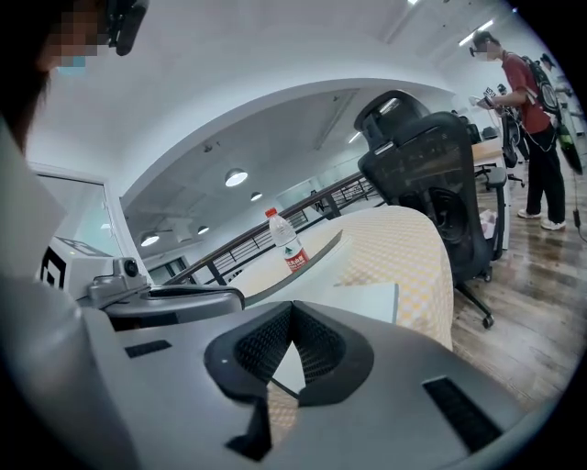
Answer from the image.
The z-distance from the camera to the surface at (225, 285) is 1.244 metres.
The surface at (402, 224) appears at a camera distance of 0.366 metres.
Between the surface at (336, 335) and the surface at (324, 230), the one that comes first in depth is the surface at (336, 335).
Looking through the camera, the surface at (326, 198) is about 1.258 metres away.
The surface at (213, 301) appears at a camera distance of 0.092 metres.
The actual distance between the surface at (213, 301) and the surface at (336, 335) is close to 0.090 metres.
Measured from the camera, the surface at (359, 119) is 0.416 metres away.
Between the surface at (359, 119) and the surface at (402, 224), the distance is 0.422 metres.
